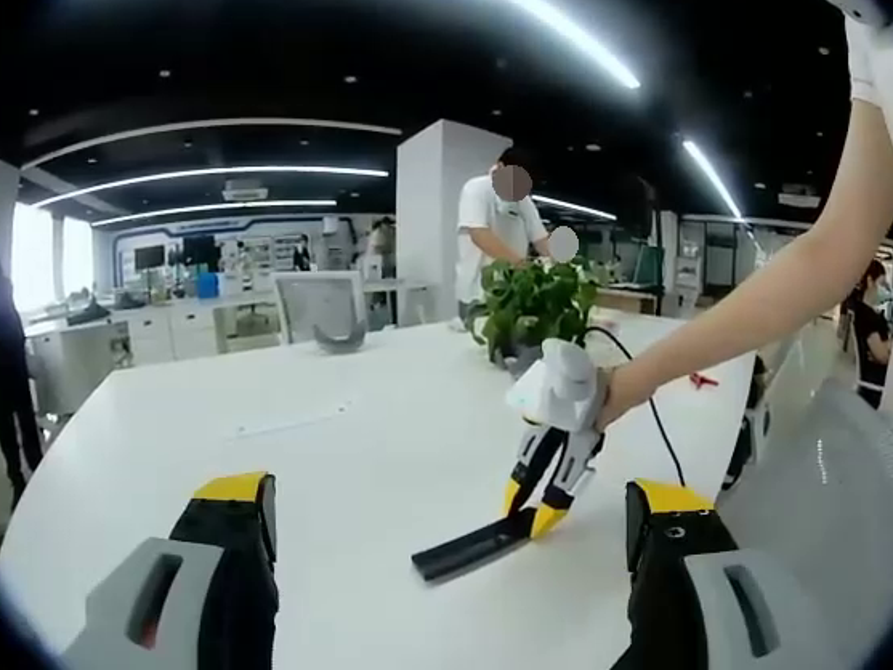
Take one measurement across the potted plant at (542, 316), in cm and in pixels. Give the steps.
Actual span ≈ 31.9 cm
Edges: (468, 318), (587, 316)
Span in pixels = sqrt((587 - 468)^2 + (318 - 316)^2) = 119 px
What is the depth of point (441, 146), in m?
2.991
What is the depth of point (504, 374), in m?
0.807
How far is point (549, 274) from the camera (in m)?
0.838
